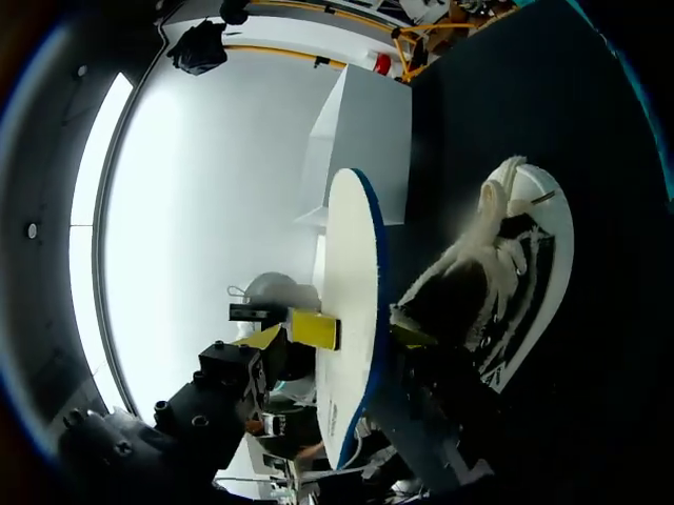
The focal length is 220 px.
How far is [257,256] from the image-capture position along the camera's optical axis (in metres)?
1.504

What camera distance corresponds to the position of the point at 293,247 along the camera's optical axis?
1.581 m

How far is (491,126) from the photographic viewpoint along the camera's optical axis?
0.605ft

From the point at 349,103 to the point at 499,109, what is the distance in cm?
23.4

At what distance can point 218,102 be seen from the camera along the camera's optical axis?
1257mm

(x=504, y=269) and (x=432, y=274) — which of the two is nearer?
(x=504, y=269)

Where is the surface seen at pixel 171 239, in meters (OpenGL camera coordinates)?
(-1.212, 0.080, -1.280)

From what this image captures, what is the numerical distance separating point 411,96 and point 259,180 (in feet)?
4.336

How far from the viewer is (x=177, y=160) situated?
122.8cm

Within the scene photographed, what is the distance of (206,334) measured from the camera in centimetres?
140.0

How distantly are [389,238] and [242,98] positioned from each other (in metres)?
1.695

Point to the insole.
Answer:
(354,315)

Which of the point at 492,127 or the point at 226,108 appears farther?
the point at 226,108

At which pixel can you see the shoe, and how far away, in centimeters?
[506, 285], 10.7 centimeters

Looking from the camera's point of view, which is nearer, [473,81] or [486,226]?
[486,226]

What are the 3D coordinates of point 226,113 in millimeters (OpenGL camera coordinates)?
(-846, 1042, -1297)

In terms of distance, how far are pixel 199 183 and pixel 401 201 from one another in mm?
1507

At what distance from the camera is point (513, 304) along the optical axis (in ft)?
0.356

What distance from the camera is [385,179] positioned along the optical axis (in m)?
0.339
